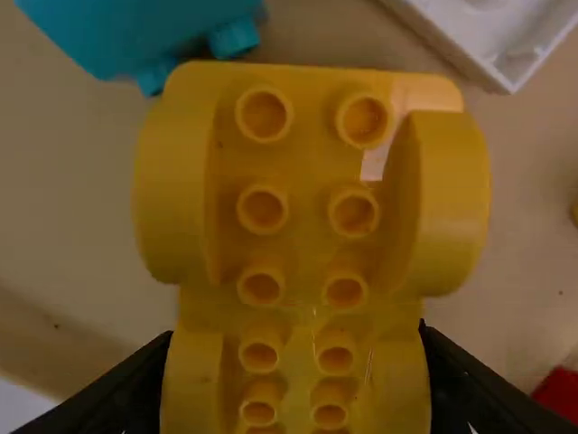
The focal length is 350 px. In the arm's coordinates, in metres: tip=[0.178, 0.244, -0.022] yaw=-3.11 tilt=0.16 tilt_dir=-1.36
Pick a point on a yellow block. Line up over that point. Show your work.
Yellow block: at (312, 199)
Spot straight below the gripper: (298, 348)
Error right in the image: about 0.003 m
Error up in the image: about 0.045 m
Image right, in the arm's axes = (cos(yaw), sin(yaw)) = (cos(-3.11), sin(-3.11)) = (-1.000, -0.032)
Image up, in the arm's axes = (-sin(yaw), cos(yaw)) = (0.032, -1.000)
Move = error right * image right + error up * image up = 0.003 * (-1.000, -0.032) + 0.045 * (0.032, -1.000) = (-0.002, -0.045) m
Target = tip + move = (0.178, 0.244) + (-0.002, -0.045) = (0.176, 0.199) m
Length of the move = sqrt((-0.002)^2 + (-0.045)^2) = 0.045 m
Lined up before moving (within 0.02 m)? 0.045 >= 0.02, so no
